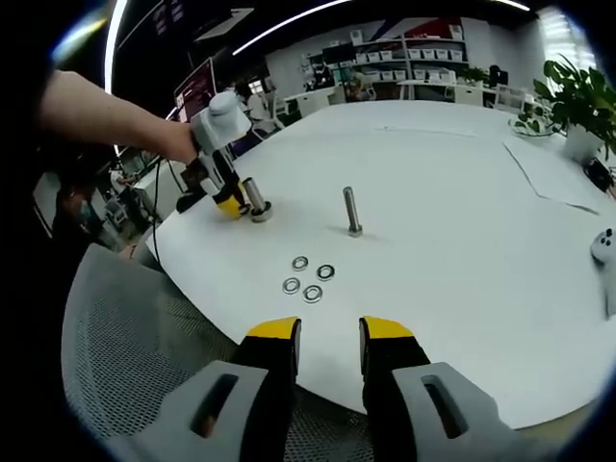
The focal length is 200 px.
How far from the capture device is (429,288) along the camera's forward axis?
163 mm

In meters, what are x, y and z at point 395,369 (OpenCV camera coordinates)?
(0.028, 0.054, 0.062)

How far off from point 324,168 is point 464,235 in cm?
28.4

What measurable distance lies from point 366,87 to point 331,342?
15.659ft

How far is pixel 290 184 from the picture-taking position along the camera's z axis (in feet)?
1.248

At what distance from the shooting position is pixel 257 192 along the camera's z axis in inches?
11.43

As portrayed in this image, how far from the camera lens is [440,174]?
288mm

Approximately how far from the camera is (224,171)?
0.985 feet

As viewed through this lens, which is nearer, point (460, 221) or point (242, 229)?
point (460, 221)

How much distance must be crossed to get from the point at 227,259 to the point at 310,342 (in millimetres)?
173

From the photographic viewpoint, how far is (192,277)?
0.836ft

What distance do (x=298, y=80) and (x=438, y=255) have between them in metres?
5.962

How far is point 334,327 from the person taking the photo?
0.161 meters

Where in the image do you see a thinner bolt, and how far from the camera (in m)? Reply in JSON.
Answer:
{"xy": [350, 212], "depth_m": 0.219}

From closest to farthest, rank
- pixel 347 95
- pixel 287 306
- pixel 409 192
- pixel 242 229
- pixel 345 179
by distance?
pixel 287 306
pixel 409 192
pixel 242 229
pixel 345 179
pixel 347 95

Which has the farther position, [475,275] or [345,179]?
[345,179]

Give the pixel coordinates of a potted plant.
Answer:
(577, 106)

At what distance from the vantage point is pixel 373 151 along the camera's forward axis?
1.321 ft

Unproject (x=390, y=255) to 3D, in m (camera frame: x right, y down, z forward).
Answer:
(0.071, 0.026, 0.202)
